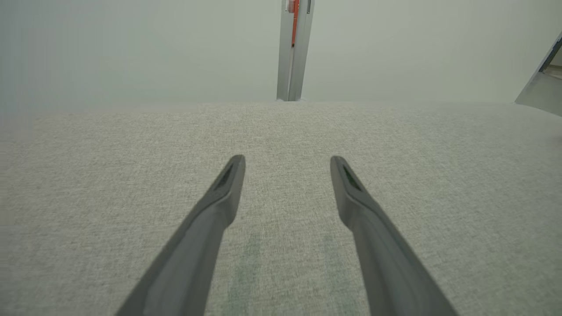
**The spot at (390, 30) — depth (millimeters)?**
587

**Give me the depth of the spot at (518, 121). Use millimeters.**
342

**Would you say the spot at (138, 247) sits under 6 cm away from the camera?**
No

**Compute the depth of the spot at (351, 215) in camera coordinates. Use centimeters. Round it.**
8

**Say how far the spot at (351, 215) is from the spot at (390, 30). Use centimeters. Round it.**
68

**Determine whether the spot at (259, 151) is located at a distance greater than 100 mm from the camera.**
Yes

